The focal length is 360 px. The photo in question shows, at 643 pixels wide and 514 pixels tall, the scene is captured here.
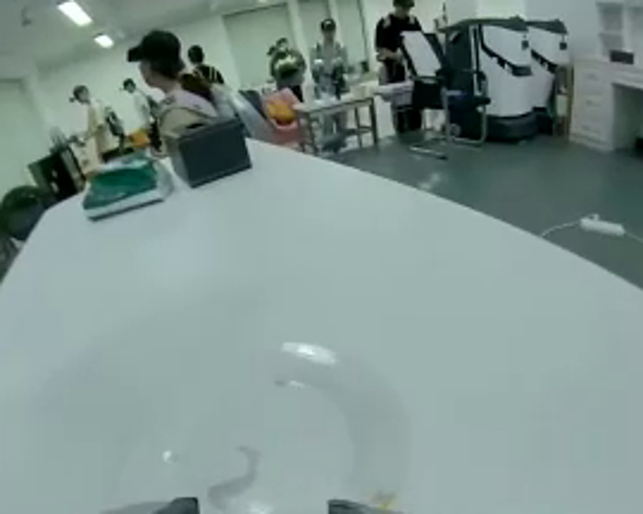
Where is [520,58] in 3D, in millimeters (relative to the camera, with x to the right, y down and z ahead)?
(1728, -1745, 2867)

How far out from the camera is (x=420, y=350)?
0.233 m

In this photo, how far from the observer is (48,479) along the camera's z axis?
164mm

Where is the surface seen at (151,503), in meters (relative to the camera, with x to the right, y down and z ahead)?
(-0.091, 0.133, 0.151)

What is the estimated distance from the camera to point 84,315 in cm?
32.9

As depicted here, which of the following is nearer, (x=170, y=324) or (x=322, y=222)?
(x=170, y=324)

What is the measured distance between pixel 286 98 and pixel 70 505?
470.4 centimetres

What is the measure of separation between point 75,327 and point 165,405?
0.599 ft

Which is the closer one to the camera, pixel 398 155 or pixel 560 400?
pixel 560 400

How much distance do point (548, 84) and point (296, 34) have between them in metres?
4.121

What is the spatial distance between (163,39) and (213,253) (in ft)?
4.517

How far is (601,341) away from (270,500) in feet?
0.770

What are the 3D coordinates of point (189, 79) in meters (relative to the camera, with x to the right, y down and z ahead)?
(-0.521, -0.753, 1.385)

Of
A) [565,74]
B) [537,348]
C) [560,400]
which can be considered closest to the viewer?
[560,400]

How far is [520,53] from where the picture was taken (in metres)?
2.848

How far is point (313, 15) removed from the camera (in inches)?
222.03

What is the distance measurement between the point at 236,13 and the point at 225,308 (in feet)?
21.355

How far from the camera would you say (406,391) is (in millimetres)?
206

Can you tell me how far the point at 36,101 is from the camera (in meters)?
4.534

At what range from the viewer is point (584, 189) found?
218.8 centimetres

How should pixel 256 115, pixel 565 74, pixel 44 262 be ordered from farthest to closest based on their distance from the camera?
pixel 565 74
pixel 256 115
pixel 44 262

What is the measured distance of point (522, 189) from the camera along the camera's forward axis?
2260 mm

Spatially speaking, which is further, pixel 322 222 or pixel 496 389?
pixel 322 222
